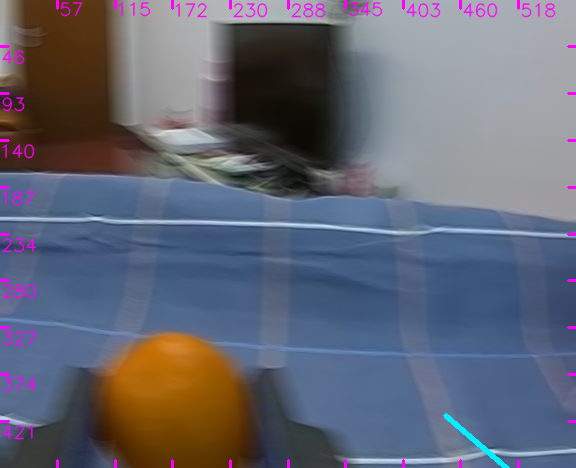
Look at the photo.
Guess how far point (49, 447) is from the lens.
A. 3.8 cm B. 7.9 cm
B.
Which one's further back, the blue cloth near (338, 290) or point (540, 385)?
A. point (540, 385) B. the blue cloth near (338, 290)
B.
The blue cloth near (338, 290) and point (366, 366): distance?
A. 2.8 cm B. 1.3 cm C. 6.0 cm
C.
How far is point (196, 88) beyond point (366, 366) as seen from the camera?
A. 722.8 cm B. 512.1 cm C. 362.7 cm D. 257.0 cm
D.
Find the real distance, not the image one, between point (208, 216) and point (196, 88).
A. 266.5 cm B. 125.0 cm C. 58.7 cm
A.
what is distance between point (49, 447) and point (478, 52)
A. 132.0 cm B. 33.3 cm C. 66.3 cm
A.
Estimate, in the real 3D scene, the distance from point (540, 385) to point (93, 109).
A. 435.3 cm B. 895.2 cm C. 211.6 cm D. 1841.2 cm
A.
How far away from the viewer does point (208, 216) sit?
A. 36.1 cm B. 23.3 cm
A.
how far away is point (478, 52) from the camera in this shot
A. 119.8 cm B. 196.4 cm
A.
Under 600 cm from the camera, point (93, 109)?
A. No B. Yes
B.
